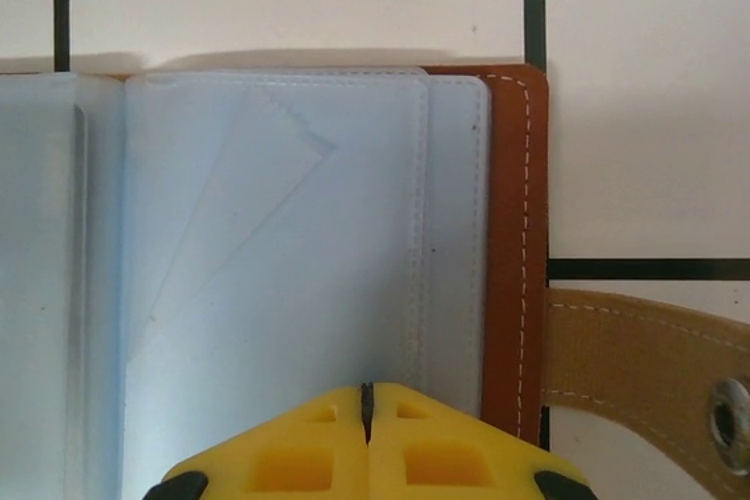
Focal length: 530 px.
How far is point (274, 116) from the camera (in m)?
0.10
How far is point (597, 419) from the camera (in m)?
0.09
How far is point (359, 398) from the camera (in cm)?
8.5
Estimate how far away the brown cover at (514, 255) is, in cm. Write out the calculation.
Real span ≈ 6.3 cm
Endpoints: (485, 65), (539, 411)
Span in the image = √((539 - 485)² + (411 - 65)²) = 350 px
Distance from the camera = focal length × real span / span in the image = 530 × 6.3 / 350 = 9.5 cm
